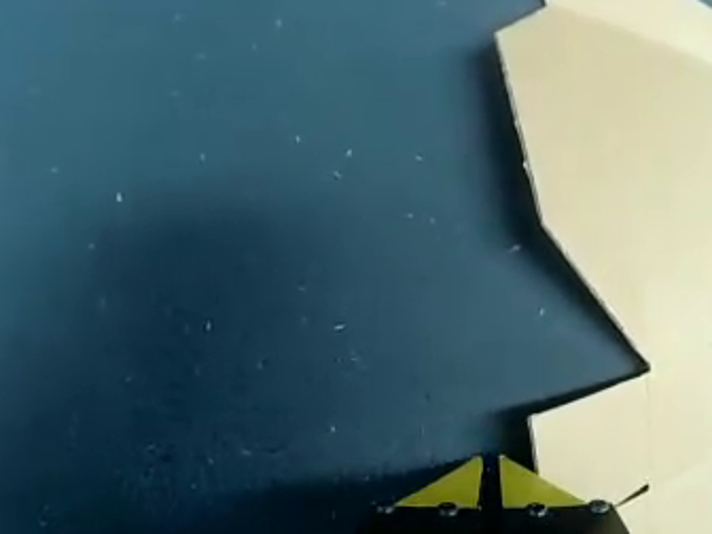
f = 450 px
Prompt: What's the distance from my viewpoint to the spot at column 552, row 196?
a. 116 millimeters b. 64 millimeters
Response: a

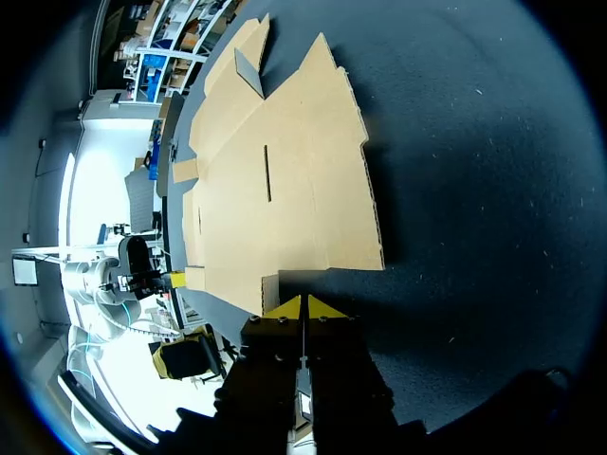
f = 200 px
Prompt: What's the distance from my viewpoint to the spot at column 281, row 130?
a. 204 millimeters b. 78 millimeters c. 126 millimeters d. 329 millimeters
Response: c

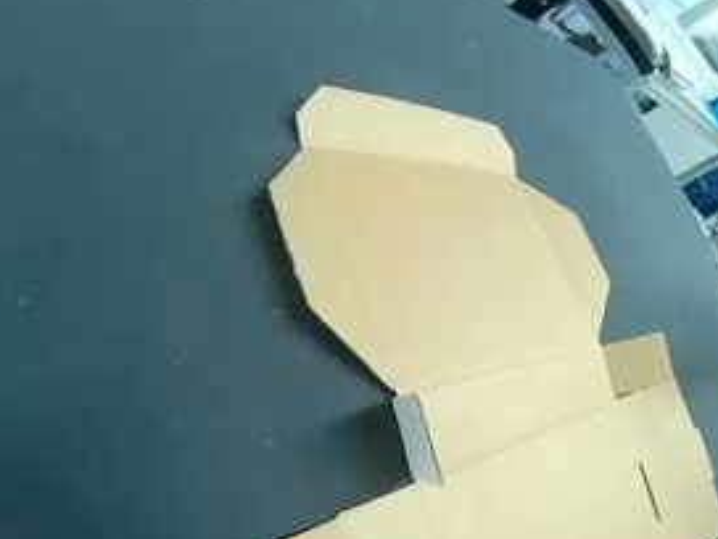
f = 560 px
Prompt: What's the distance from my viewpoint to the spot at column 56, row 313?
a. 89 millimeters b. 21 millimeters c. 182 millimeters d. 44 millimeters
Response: c

